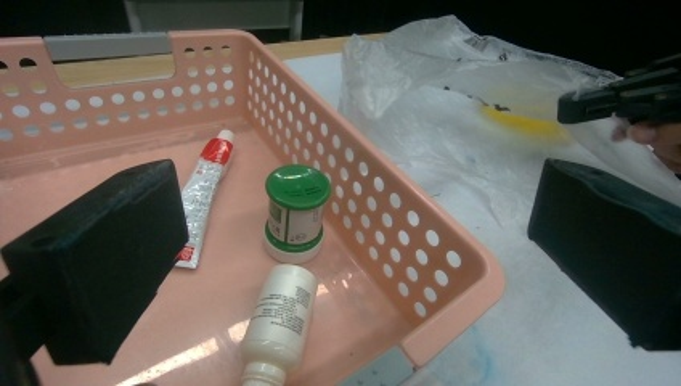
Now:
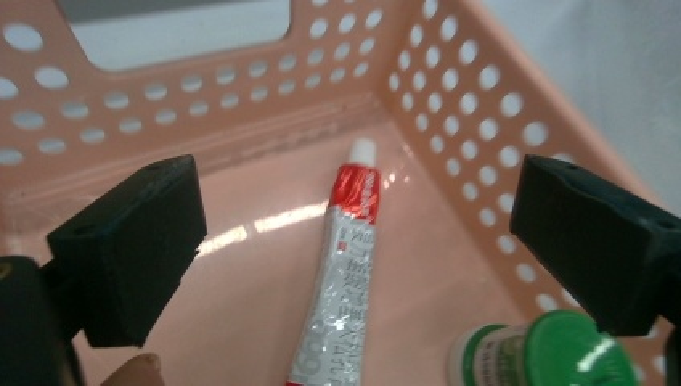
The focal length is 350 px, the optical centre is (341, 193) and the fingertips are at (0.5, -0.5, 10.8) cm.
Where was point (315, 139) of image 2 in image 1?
[202, 138]
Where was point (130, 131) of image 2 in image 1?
[79, 127]
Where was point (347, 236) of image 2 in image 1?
[203, 168]
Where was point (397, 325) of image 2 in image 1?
[235, 220]
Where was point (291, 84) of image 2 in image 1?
[183, 106]
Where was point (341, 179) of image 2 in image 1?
[206, 145]
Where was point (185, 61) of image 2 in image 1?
[114, 85]
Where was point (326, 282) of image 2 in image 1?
[187, 187]
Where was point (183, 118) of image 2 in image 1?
[114, 122]
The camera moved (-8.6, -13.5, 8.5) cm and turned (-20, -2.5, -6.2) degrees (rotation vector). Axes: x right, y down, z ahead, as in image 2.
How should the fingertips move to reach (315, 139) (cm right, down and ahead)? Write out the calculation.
Same point in image 1: (202, 138)
Lens distortion: small
With the camera's turn undone = (202, 138) rotated by (20, 2.5, 6.2) degrees = (217, -15)
Parallax in y = -15 - 139 = -154 px
Pixels from centre = -15 - 193 = -208 px
Depth = (focal length × move down - pixels from centre × move ahead) / parallax = (350 × (-13.5) - (-208) × 8.5) / (-154) = (-4725 - (-1768)) / (-154) = -2957 / (-154) = 19.2 cm
Right of the camera = (x - centre x) × depth / focal length = (315 - 341) × 19.2 / 350 = -1.4 cm
Down from the camera = (y - centre y) × depth / focal length = (139 - 193) × 19.2 / 350 = -3.0 cm
From the fingertips = (right, down, depth) - fingertips = (-1.4, -3.0, 19.2) - (0.5, -0.5, 10.8) = (-1.9, -2.5, 8.4) cm
Between the fingers? no
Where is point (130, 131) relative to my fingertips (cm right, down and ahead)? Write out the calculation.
Same point in image 1: (79, 127)
Lens distortion: small
With the camera's turn undone = (79, 127) rotated by (20, 2.5, 6.2) degrees = (81, -42)
Parallax in y = -42 - 131 = -173 px
Pixels from centre = -42 - 193 = -235 px
Depth = (focal length × move down - pixels from centre × move ahead) / parallax = (350 × (-13.5) - (-235) × 8.5) / (-173) = (-4725 - (-1997.5)) / (-173) = -2727.5 / (-173) = 15.8 cm
Right of the camera = (x - centre x) × depth / focal length = (130 - 341) × 15.8 / 350 = -9.5 cm
Down from the camera = (y - centre y) × depth / focal length = (131 - 193) × 15.8 / 350 = -2.8 cm
From the fingertips = (right, down, depth) - fingertips = (-9.5, -2.8, 15.8) - (0.5, -0.5, 10.8) = (-10.0, -2.3, 5.0) cm
Between the fingers? no
